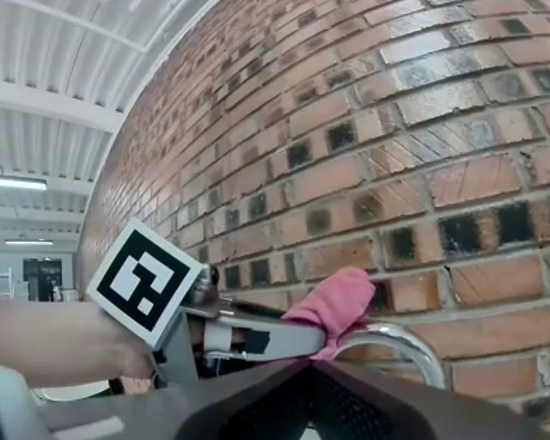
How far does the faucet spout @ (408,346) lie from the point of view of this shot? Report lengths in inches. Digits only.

5

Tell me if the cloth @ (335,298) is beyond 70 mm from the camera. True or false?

True.

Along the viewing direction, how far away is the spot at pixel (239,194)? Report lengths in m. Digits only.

0.44

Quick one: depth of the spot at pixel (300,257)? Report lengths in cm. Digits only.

32

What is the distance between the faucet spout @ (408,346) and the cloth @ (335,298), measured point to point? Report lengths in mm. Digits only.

80

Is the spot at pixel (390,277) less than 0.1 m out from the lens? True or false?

False.

